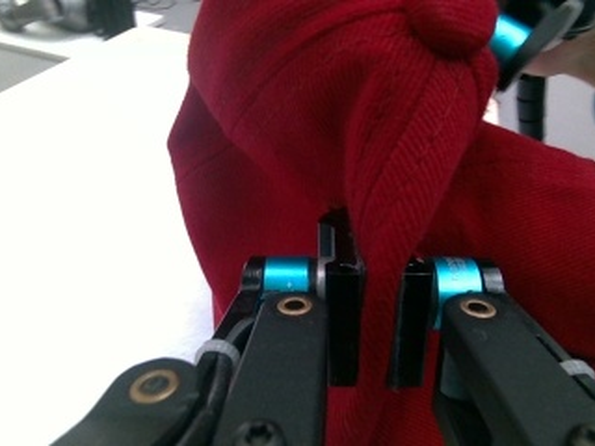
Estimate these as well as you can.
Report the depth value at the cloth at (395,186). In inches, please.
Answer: Approx. 3.2 inches.
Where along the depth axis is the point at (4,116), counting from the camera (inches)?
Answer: Approx. 18.2 inches.
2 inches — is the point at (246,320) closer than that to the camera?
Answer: No.
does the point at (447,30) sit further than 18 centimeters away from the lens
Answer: No.
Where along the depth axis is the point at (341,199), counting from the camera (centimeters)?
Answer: Approx. 10.4 centimeters.
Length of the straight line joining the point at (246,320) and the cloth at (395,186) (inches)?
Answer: Approx. 1.5 inches.
